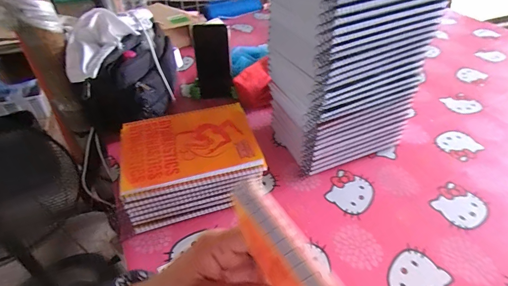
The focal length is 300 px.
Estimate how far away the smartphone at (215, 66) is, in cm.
65.6
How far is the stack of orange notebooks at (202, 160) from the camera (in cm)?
49.0
